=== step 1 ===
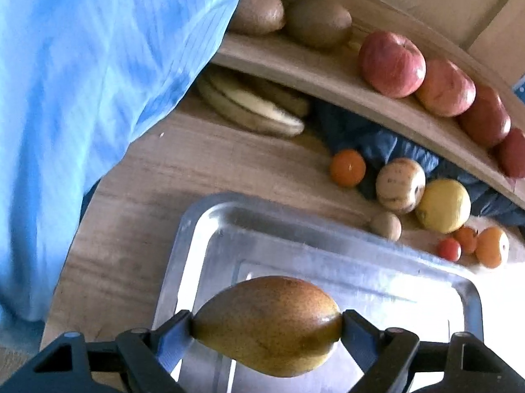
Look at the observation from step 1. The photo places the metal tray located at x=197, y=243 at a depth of 20.0 centimeters.
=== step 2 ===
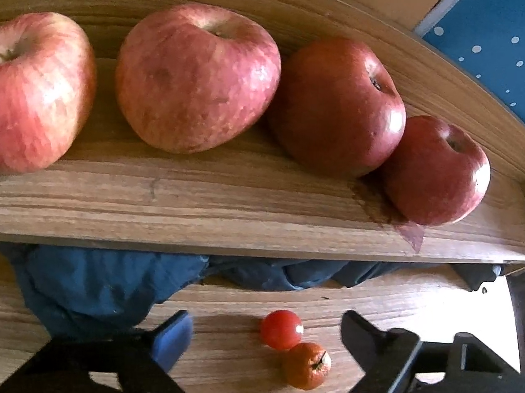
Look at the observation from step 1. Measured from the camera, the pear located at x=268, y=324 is 12.4 centimeters away.
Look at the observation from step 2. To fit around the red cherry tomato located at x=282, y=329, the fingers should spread 2.6 centimeters.
